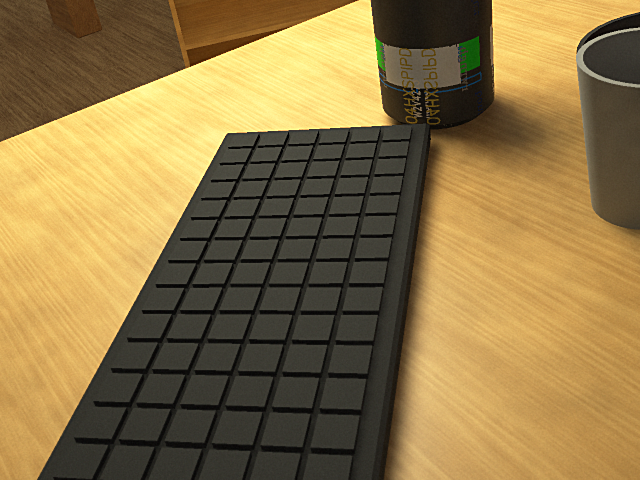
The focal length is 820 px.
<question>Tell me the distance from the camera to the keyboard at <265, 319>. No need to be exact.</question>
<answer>roughly 360 mm</answer>
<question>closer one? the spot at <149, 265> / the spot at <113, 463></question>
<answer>the spot at <113, 463></answer>
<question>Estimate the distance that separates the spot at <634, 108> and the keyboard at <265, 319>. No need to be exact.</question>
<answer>roughly 186 mm</answer>
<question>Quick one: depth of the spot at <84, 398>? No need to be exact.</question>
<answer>roughly 341 mm</answer>
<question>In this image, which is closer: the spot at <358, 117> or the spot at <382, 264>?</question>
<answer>the spot at <382, 264></answer>
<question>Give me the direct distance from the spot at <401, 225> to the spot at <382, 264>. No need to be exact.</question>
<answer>roughly 36 mm</answer>
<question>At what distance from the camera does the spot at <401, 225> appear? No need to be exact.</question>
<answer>roughly 409 mm</answer>
